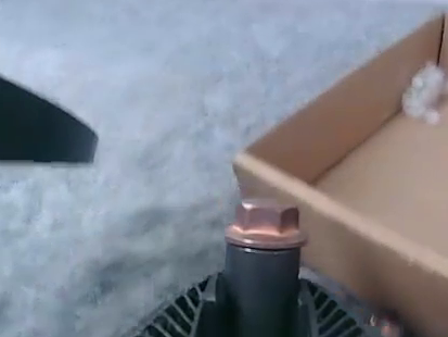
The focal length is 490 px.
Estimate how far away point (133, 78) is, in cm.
36.1
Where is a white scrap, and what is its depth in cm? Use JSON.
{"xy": [427, 94], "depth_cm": 25.0}
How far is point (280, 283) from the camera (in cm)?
11.3
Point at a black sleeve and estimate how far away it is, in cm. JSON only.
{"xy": [257, 307], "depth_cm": 11.3}
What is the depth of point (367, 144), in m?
0.241
